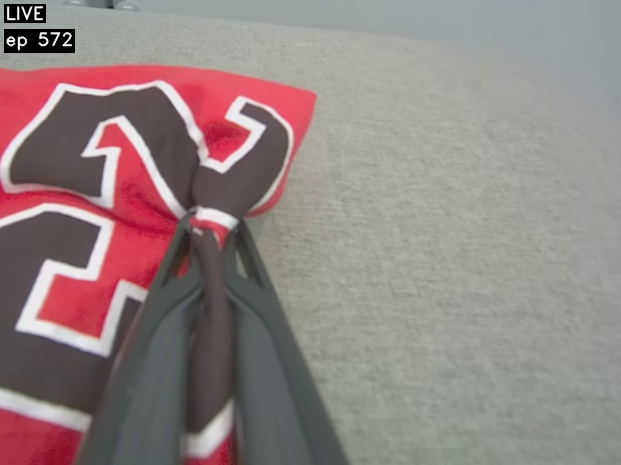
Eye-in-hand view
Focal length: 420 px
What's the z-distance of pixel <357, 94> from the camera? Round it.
22 centimeters
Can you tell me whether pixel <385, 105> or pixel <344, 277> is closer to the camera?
Pixel <344, 277>
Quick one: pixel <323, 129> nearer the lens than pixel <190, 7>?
Yes
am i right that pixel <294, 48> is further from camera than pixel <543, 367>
Yes
